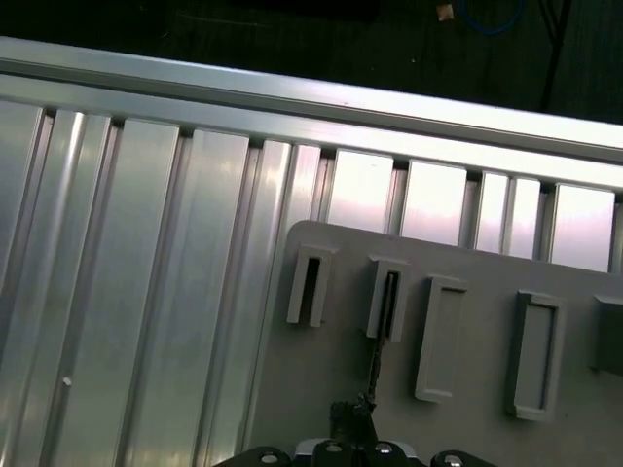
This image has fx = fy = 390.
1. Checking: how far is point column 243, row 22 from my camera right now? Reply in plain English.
It's roughly 1.027 meters from the lens.
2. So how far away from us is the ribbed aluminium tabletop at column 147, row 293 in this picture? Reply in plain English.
It's about 0.200 meters away.
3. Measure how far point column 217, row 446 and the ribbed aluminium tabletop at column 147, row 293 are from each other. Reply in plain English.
My estimate is 0.087 meters.
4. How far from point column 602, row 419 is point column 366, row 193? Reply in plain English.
About 0.165 meters apart.
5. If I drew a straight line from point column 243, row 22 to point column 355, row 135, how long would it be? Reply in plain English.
About 0.997 meters.
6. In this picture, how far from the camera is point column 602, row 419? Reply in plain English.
0.193 meters from the camera.
